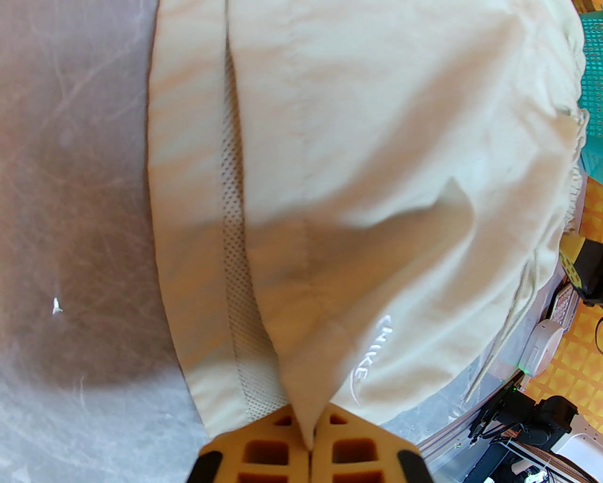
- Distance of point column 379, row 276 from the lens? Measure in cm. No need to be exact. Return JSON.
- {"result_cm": 12}
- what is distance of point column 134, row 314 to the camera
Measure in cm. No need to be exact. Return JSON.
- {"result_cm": 9}
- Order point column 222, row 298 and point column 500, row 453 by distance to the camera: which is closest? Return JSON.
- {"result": "point column 222, row 298"}
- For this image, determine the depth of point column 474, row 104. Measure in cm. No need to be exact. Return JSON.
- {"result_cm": 13}
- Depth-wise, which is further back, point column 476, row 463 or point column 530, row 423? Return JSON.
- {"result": "point column 476, row 463"}
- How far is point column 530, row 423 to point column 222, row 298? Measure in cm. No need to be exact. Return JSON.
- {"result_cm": 48}
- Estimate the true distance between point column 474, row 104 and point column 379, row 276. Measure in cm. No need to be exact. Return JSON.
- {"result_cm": 10}
